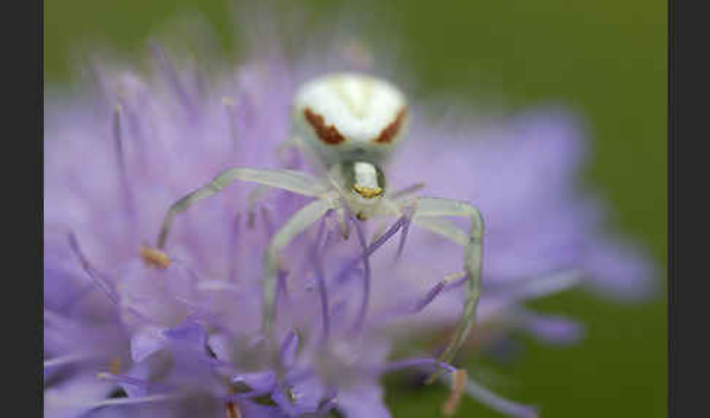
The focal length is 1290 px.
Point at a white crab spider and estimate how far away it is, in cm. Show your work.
Location: (351, 179)
Endpoints: (295, 141), (479, 255)
Apparent size = sqrt((479 - 295)^2 + (255 - 141)^2) = 216 px
True size ≈ 1.1 cm
Depth = focal length * true size / apparent size = 1290 * 1.1 / 216 = 6.6 cm
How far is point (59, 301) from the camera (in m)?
0.07
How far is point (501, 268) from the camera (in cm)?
7.9
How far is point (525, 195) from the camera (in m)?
0.09
